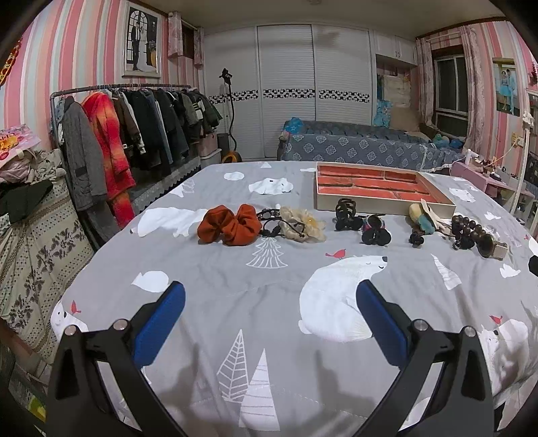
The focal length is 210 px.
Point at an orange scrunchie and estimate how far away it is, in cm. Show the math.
Position in the image: (239, 229)
Opposite edges: (198, 226), (261, 223)
Apparent span = √((261 − 198)² + (226 − 223)²) = 63 px
Actual span ≈ 9.7 cm
Depth = focal length × actual span ÷ apparent span = 210 × 9.7 ÷ 63 = 32.3 cm
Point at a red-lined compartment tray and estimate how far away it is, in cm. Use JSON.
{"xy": [380, 190], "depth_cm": 46.7}
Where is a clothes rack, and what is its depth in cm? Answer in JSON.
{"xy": [133, 85], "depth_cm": 123.6}
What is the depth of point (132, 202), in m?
1.360
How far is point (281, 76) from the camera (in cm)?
285.4
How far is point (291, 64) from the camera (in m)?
2.722
